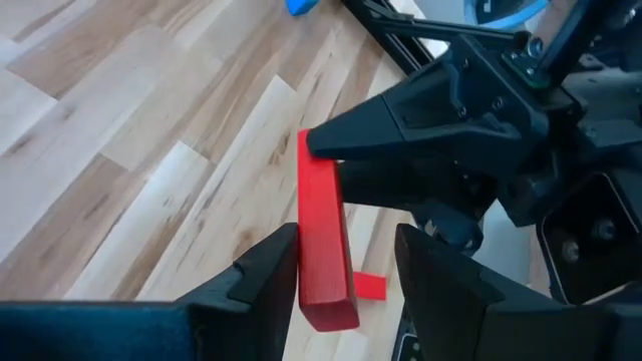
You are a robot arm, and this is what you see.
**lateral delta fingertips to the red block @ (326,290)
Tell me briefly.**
Close to 0.9 centimeters to the left.

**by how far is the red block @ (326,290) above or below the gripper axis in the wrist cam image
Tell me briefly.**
Estimate: 0.5 centimeters down.

